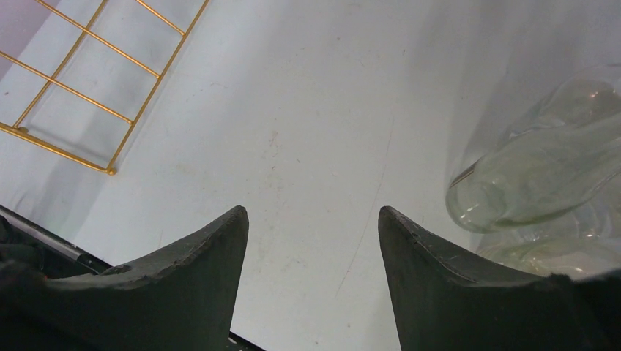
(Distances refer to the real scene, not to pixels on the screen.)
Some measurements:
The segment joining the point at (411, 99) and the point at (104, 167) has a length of 48 cm.
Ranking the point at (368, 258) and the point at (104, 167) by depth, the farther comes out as the point at (104, 167).
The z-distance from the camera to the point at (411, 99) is 46 cm.
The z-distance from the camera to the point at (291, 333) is 39 cm.
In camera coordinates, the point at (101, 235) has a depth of 45 cm.
